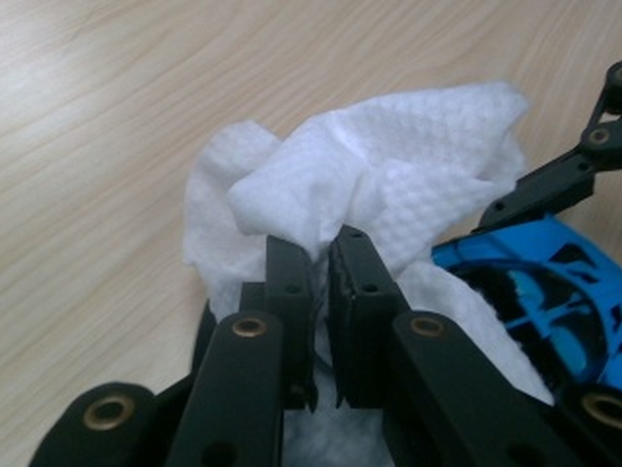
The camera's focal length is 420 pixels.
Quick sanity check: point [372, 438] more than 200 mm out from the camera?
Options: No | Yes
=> No
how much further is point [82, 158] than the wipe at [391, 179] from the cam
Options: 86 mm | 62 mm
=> 62 mm
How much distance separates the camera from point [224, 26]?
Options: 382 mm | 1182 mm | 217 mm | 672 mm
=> 217 mm
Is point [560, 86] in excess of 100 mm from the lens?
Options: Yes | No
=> Yes
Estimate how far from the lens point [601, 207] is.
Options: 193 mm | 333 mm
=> 193 mm
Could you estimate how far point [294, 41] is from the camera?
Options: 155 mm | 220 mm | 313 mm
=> 220 mm
